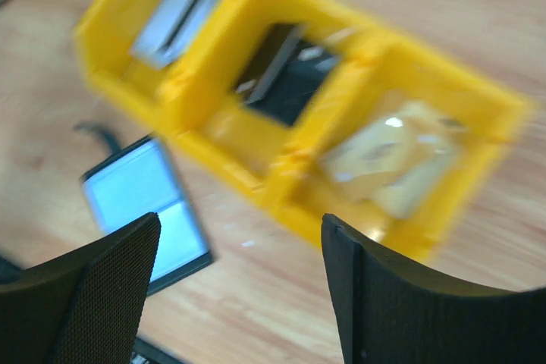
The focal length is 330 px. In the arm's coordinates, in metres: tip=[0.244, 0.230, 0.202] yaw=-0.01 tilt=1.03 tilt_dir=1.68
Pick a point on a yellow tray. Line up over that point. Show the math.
Yellow tray: pixel (179, 98)
Going straight down, the gripper lands at: (283, 227)
Error right in the picture ≈ -0.080 m
Error up in the picture ≈ 0.109 m
Picture right, in the arm's axes = (cos(yaw), sin(yaw)) = (cos(-0.01), sin(-0.01)) = (1.000, -0.010)
Picture up, in the arm's axes = (-sin(yaw), cos(yaw)) = (0.010, 1.000)
Move = error right × picture right + error up × picture up = -0.080 × (1.000, -0.010) + 0.109 × (0.010, 1.000) = (-0.079, 0.110) m
Goal = tip + move = (0.244, 0.230) + (-0.079, 0.110) = (0.165, 0.340) m
Distance to move = √((-0.079)² + 0.110²) = 0.135 m
Lined up already (within 0.02 m)? 0.135 ≥ 0.02, so no
